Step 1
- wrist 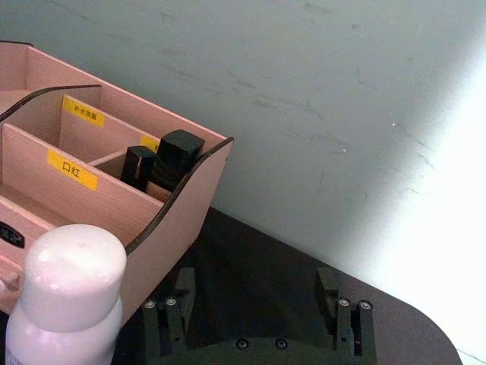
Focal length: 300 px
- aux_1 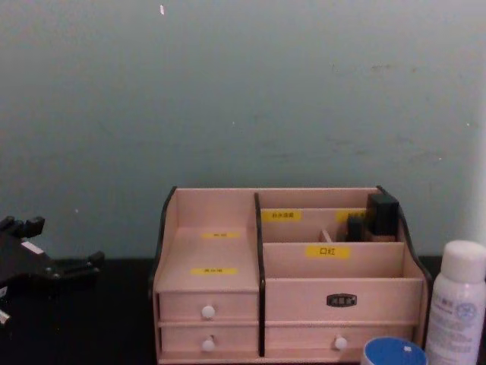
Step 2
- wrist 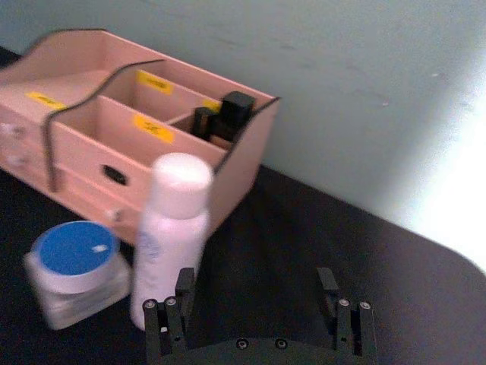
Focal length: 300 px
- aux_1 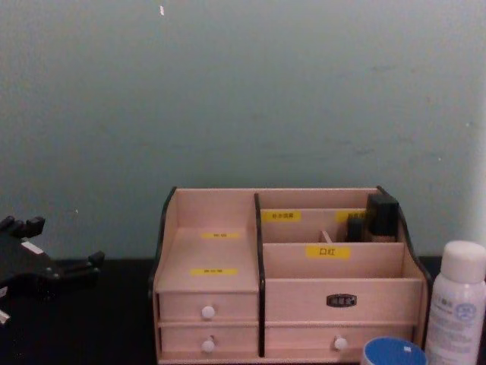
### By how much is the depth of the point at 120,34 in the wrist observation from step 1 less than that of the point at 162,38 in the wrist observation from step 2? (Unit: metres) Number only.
0.078

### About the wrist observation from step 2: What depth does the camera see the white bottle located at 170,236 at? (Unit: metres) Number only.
0.177

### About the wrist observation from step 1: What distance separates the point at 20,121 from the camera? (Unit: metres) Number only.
0.261

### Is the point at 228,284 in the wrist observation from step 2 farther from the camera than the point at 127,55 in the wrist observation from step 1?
no

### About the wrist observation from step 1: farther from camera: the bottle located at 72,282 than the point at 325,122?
no

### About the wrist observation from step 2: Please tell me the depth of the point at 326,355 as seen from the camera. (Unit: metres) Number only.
0.103

